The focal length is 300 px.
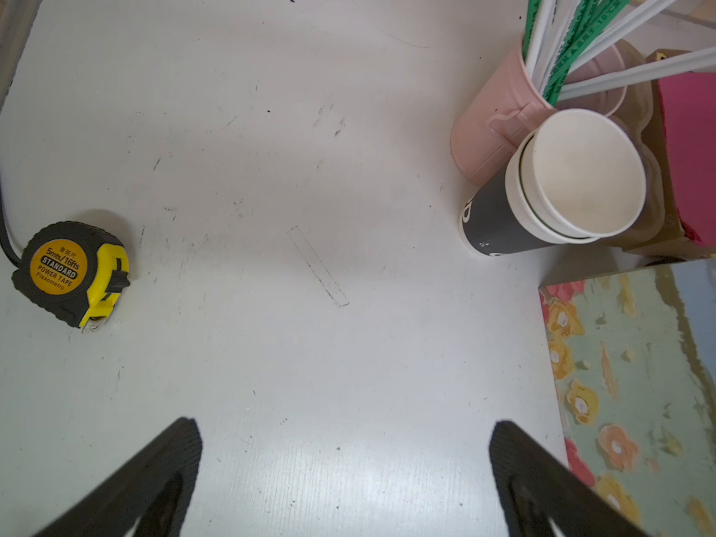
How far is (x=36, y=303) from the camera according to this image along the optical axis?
223mm

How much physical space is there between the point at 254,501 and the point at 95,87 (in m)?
0.396

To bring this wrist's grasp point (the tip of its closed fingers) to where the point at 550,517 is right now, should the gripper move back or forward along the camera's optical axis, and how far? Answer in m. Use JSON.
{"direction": "back", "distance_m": 0.024}

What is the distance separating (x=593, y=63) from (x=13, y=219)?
523 millimetres

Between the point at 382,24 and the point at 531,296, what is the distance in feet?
1.116

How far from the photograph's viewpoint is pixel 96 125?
28.1 centimetres

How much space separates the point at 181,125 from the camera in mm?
295

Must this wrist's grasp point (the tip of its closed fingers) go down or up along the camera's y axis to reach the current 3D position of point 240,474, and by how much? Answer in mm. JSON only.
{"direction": "down", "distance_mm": 115}

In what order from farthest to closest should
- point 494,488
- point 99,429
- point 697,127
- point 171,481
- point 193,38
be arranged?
1. point 697,127
2. point 193,38
3. point 494,488
4. point 99,429
5. point 171,481

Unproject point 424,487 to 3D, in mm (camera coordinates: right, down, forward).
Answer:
(61, 189, 278)

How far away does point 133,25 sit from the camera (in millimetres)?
305

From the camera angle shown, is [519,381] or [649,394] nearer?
[649,394]

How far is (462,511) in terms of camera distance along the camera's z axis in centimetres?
28.0

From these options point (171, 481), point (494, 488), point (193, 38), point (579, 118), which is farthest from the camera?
point (193, 38)

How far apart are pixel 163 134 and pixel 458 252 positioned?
0.323m

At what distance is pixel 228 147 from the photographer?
0.300 meters

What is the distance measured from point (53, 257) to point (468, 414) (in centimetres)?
38.1

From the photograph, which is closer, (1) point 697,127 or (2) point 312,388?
(2) point 312,388

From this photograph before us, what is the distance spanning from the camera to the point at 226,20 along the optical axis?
0.324 meters

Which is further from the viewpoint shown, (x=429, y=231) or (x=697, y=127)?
(x=697, y=127)

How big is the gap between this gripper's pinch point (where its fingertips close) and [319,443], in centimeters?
20.2

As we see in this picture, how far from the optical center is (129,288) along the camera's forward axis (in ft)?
0.860

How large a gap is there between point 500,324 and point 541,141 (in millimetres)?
175

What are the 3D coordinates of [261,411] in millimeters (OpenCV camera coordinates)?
(-87, 120, 264)

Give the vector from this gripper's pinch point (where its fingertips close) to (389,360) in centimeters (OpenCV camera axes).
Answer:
(3.5, 3.3, 19.8)

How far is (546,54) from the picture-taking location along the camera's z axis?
0.736ft

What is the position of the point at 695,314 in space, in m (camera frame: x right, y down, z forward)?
(0.220, 0.028, 0.204)
